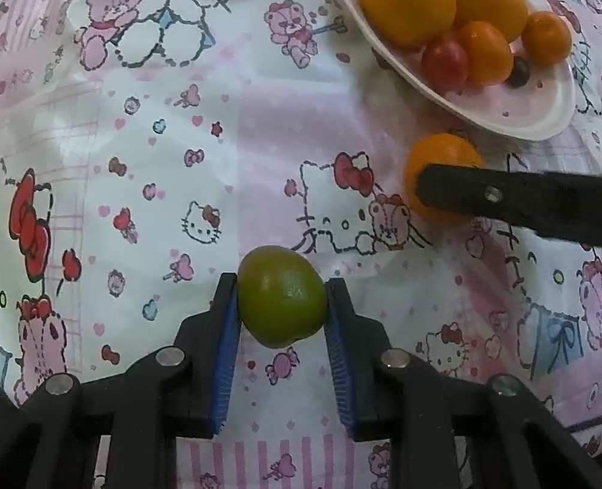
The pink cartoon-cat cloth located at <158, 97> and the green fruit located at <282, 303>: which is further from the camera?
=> The pink cartoon-cat cloth is deeper.
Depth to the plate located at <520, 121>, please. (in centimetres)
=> Depth: 20.3 cm.
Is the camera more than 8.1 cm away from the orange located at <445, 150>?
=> Yes
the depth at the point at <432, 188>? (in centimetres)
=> Approximately 14.8 cm.
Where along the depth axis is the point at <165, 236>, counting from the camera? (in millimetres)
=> 153 mm.
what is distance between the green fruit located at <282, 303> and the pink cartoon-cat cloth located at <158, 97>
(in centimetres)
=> I get 12.1 cm.
